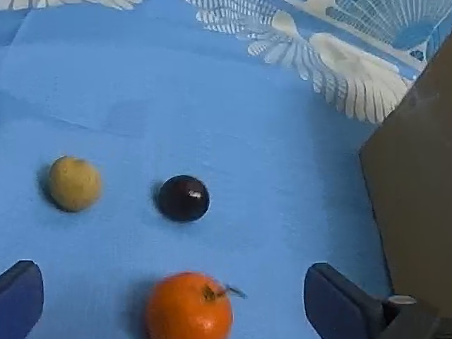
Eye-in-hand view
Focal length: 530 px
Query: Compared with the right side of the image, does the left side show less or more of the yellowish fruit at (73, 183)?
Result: more
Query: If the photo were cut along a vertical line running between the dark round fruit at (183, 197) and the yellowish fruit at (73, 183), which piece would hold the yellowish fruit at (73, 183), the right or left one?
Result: left
